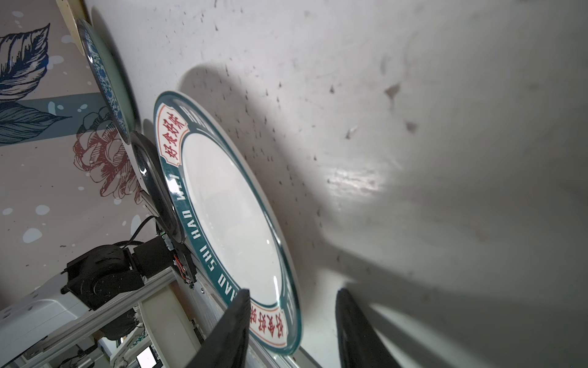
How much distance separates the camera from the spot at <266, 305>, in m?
Approximately 0.152 meters.
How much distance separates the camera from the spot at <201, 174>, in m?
Approximately 0.157 meters.
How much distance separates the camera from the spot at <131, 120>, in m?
Approximately 0.276 meters.
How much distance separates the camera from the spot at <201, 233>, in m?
Approximately 0.213 meters.
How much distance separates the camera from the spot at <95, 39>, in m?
Approximately 0.241 meters.
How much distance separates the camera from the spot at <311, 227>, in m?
Approximately 0.095 meters.
